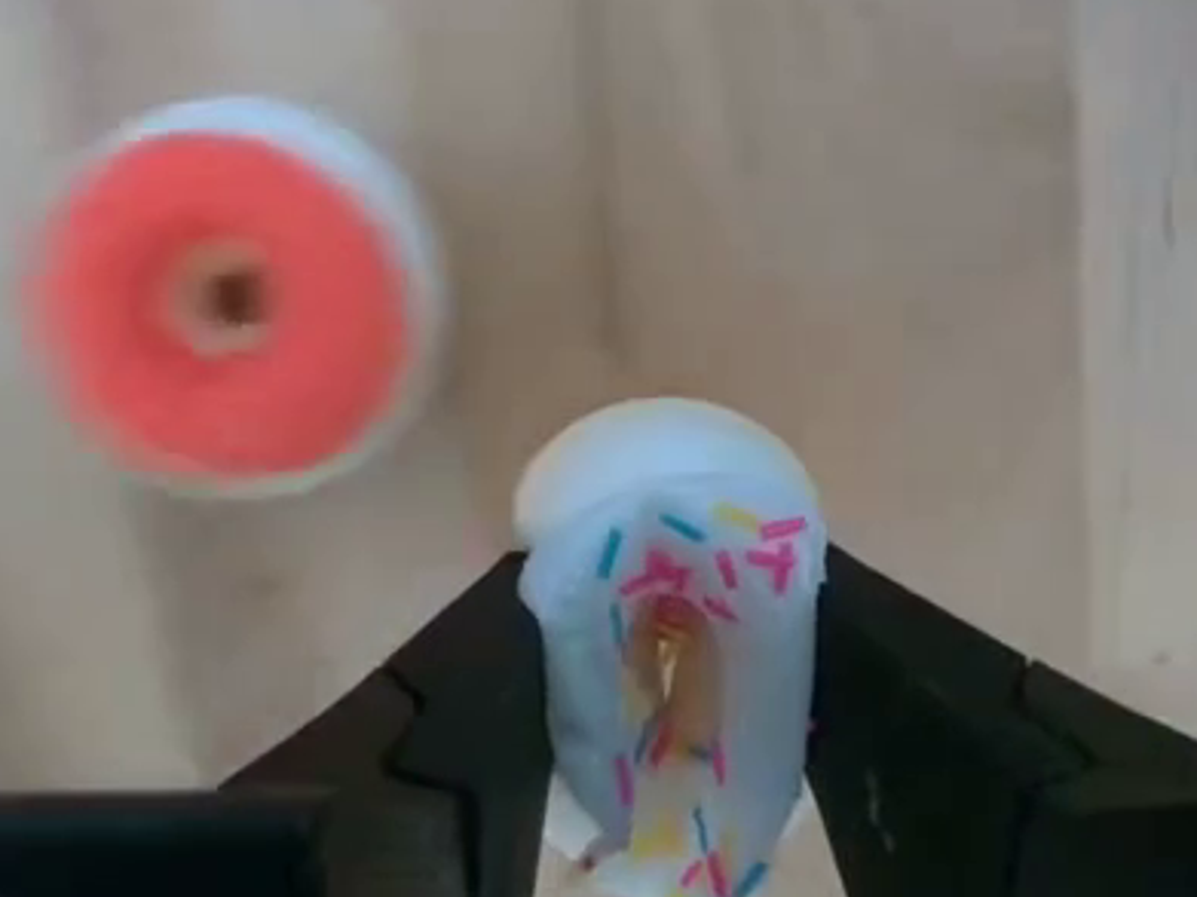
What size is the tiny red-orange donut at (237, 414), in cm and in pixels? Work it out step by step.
Physical size ≈ 4.2 cm
Edges: (36, 281), (412, 331)
Size in pixels = sqrt((412 - 36)^2 + (331 - 281)^2) = 379 px
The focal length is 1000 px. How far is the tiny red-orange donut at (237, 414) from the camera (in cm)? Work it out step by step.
Depth = focal length * physical size / size in pixels = 1000 * 4.2 / 379 = 11.1 cm
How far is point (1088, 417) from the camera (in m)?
0.142
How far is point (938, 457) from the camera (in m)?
0.142
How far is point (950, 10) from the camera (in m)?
0.130
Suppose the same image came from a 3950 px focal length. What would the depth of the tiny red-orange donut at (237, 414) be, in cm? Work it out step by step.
Depth = focal length * physical size / size in pixels = 3950 * 4.2 / 379 = 43.8 cm
